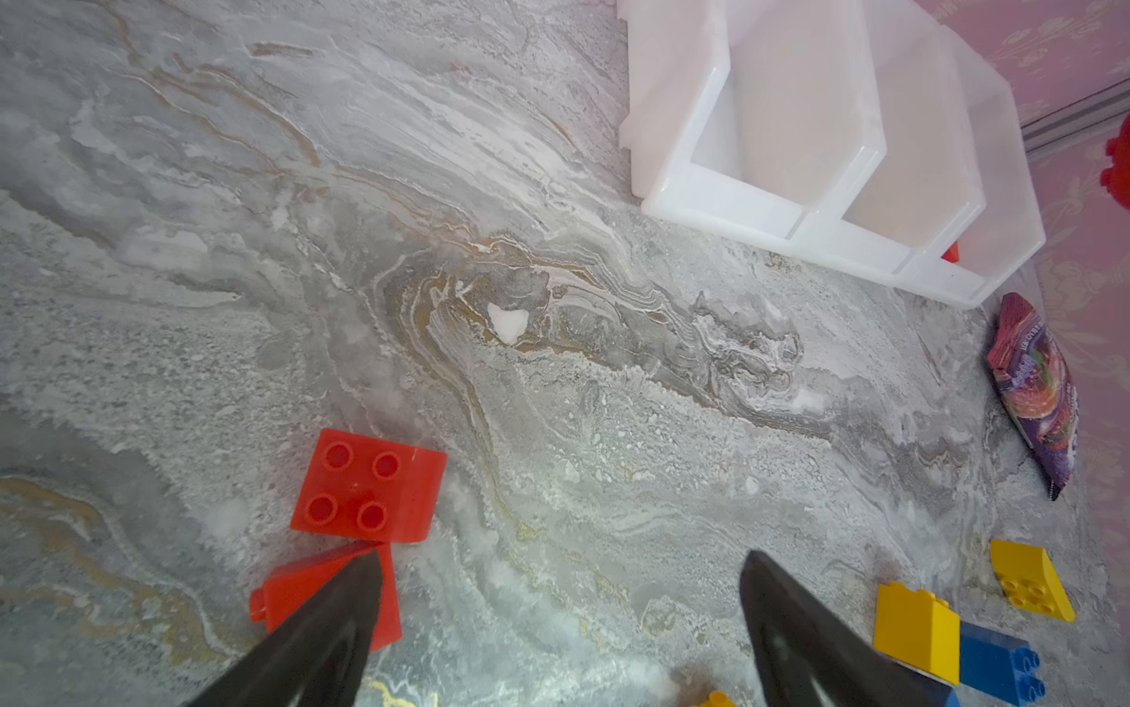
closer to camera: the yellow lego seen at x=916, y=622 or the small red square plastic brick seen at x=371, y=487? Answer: Pretty sure it's the small red square plastic brick.
